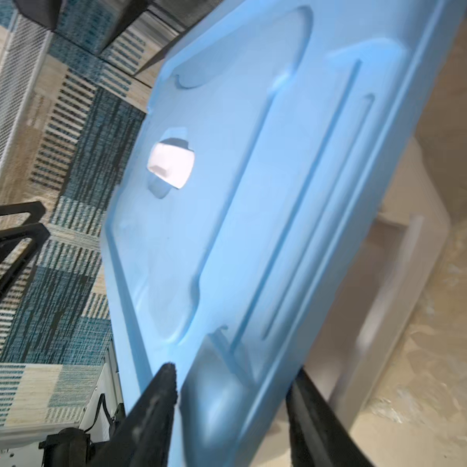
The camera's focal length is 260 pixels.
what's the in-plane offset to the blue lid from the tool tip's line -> right 0.027 m / up 0.088 m
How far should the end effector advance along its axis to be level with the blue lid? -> 0.059 m
